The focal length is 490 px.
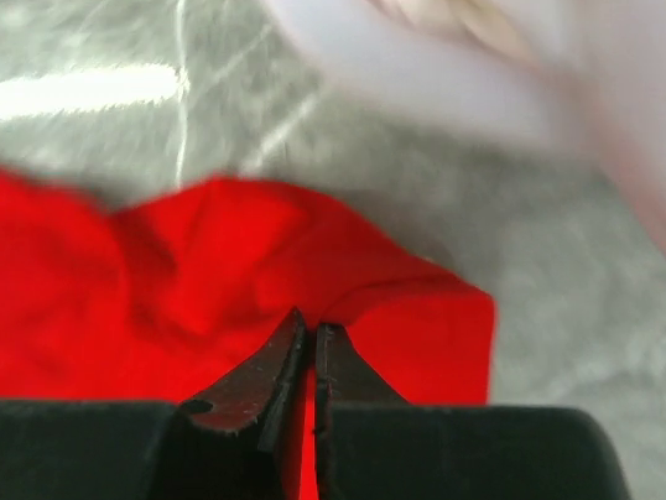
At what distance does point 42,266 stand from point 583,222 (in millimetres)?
222

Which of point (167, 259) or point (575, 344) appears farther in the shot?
point (575, 344)

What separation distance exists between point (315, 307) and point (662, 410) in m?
0.209

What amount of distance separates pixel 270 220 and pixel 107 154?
6.7 centimetres

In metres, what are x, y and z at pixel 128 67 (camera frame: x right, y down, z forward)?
(-0.073, -0.065, 0.172)

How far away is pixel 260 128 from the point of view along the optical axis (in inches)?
7.22

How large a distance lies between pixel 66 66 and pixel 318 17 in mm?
131

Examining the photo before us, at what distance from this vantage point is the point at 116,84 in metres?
0.174

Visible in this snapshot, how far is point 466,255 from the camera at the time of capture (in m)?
0.209

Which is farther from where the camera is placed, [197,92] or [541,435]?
[197,92]

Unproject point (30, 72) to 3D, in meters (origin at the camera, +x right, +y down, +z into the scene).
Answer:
(-0.106, -0.062, 0.170)

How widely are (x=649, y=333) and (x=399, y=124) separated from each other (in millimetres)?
160

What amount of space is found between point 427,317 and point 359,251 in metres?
0.041

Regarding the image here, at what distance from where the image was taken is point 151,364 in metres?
0.202

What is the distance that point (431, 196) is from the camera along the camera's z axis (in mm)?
198

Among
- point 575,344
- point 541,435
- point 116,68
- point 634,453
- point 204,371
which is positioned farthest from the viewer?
point 634,453

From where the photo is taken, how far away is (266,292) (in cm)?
17.5

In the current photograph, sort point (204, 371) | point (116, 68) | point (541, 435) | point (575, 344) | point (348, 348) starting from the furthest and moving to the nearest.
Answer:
point (575, 344), point (204, 371), point (116, 68), point (348, 348), point (541, 435)

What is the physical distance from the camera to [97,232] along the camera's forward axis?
0.605 feet

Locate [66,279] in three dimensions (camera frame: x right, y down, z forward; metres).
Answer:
(-0.105, 0.011, 0.189)

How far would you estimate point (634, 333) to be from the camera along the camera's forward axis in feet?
0.757

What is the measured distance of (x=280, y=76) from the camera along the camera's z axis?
0.583 ft
